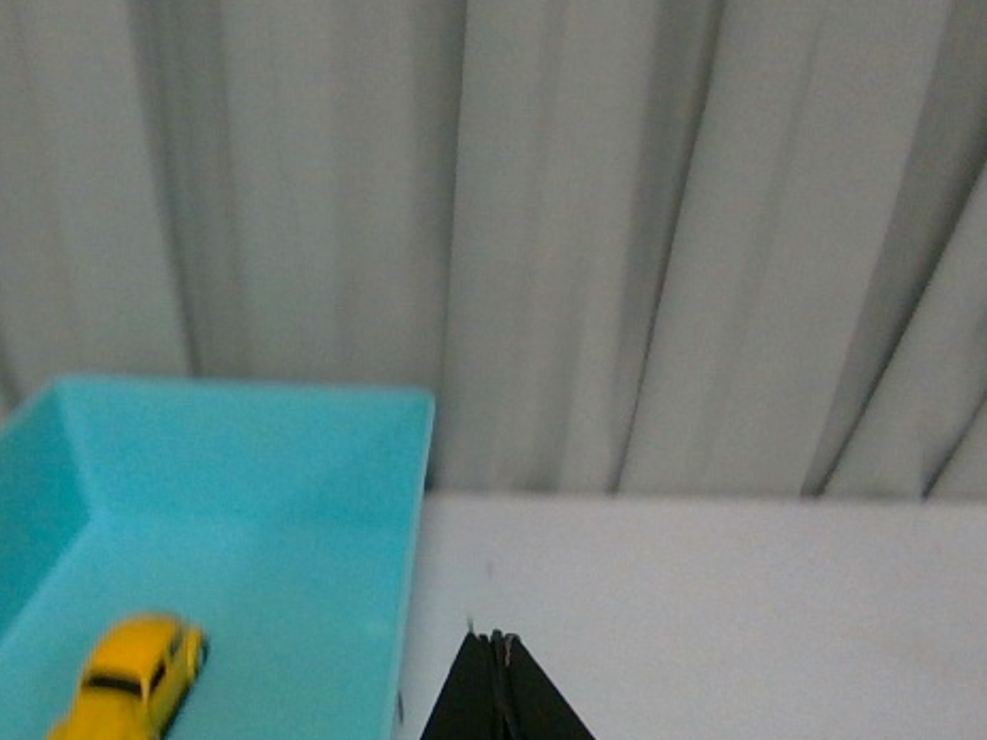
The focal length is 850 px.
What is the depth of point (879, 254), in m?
0.49
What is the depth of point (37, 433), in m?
0.50
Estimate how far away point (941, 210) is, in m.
0.48
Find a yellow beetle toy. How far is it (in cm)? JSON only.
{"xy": [126, 700], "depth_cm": 38.7}
